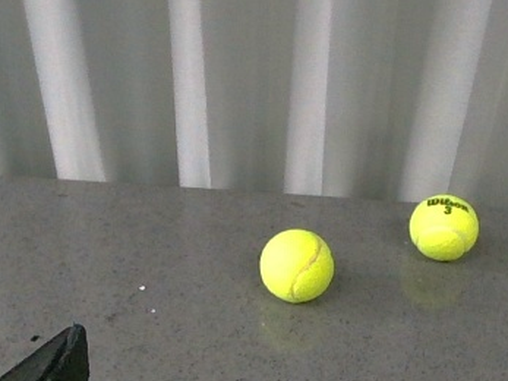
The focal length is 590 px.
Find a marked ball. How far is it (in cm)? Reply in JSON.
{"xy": [442, 223], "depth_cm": 58.7}
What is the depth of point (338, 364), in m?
0.472
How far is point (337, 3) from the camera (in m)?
0.586
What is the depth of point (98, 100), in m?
0.667
